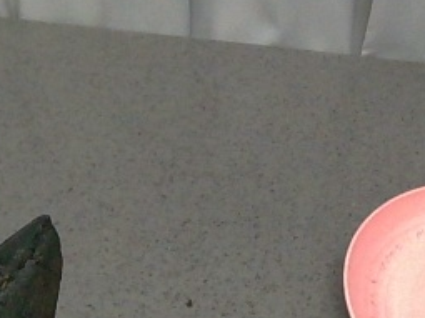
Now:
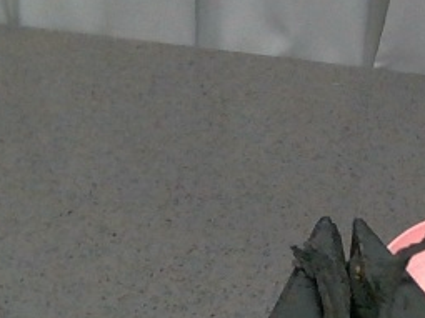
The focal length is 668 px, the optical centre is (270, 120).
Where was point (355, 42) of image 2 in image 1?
[343, 31]
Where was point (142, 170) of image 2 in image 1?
[138, 151]
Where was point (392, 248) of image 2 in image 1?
[374, 218]
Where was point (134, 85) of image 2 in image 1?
[130, 73]
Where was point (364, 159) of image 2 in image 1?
[350, 139]
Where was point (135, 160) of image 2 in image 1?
[132, 142]
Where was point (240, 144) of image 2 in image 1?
[232, 126]
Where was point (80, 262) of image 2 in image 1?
[80, 234]
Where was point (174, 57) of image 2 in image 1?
[168, 47]
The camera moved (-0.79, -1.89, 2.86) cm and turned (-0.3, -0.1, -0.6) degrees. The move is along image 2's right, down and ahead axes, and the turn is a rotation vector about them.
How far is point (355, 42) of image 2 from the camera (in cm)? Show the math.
Match in image 1: (343, 31)
Lens distortion: small
With the camera's turn undone = (343, 31) rotated by (0.3, 0.1, 0.6) degrees = (345, 28)
Shift in y = 28 - 42 = -14 px
Pixels from centre = 28 - 120 = -92 px
Depth = (focal length · move down - pixels from centre · move ahead) / shift = (668 · (-1.89) - (-92) · 2.86) / (-14) = (-1262.52 - (-263.12)) / (-14) = -999.4 / (-14) = 71.4 cm
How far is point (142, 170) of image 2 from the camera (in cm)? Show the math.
Match in image 1: (138, 151)
Lens distortion: small
With the camera's turn undone = (138, 151) rotated by (0.3, 0.1, 0.6) degrees = (139, 146)
Shift in y = 146 - 170 = -24 px
Pixels from centre = 146 - 120 = 26 px
Depth = (focal length · move down - pixels from centre · move ahead) / shift = (668 · (-1.89) - 26 · 2.86) / (-24) = (-1262.52 - 74.36) / (-24) = -1336.88 / (-24) = 55.7 cm
